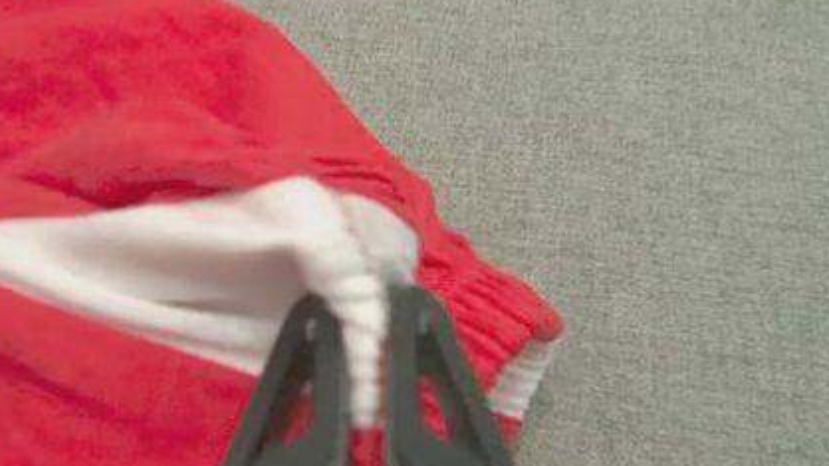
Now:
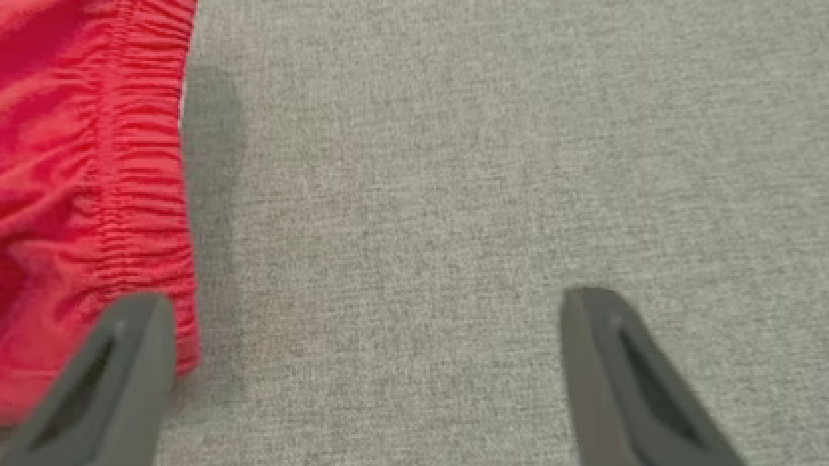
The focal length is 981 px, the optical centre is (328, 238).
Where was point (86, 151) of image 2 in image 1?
moved
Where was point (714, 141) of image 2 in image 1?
out of view
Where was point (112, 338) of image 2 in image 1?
on the gripper
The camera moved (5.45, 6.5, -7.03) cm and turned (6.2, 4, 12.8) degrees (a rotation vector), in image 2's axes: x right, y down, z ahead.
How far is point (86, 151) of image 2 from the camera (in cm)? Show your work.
Same point in image 1: it moved, so can't triangulate
Depth by eye ≈ 20.0 cm
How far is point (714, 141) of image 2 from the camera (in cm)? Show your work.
Same point in image 1: out of view, so can't triangulate
Depth by eye ≈ 24.9 cm
